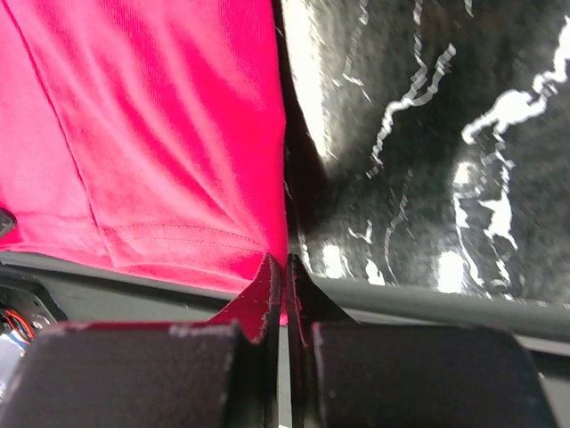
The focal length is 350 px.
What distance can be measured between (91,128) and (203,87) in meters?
0.070

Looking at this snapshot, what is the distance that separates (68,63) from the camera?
5.82 inches

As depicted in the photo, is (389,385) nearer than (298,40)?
Yes

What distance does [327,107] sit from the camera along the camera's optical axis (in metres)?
0.125

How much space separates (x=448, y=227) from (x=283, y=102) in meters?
0.079

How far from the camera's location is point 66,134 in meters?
0.170

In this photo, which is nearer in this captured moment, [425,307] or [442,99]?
[442,99]

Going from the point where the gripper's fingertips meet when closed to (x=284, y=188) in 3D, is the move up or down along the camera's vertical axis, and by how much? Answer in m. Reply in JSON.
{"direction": "up", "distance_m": 0.032}

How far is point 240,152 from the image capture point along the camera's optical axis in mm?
134

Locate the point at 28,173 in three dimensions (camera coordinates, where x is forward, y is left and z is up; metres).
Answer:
(0.198, 0.149, 0.026)

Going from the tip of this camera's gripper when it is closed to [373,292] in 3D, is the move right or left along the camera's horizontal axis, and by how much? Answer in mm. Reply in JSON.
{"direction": "right", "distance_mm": 42}

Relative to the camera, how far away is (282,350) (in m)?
0.091

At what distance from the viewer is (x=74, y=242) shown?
21.1cm

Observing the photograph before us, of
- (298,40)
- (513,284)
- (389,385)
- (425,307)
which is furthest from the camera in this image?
(425,307)

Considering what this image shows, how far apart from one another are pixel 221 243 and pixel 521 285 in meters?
0.126

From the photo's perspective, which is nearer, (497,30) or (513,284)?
(497,30)

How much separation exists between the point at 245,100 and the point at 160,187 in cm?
6.0

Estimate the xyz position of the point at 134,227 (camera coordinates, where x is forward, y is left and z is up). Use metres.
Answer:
(0.179, 0.080, -0.005)

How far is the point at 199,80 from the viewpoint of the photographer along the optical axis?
0.128m

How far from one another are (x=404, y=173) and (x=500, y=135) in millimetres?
32

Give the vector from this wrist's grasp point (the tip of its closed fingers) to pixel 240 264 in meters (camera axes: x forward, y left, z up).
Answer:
(0.010, 0.020, -0.002)

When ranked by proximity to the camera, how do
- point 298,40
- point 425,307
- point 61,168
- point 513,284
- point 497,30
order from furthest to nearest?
point 61,168, point 425,307, point 513,284, point 298,40, point 497,30

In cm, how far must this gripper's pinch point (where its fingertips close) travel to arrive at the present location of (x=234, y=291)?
3.7

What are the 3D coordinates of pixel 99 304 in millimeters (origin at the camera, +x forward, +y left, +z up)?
(274, 150, -69)

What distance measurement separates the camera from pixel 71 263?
26.6cm

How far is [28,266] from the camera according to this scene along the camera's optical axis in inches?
11.59

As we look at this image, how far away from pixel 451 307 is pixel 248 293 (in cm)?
10.1
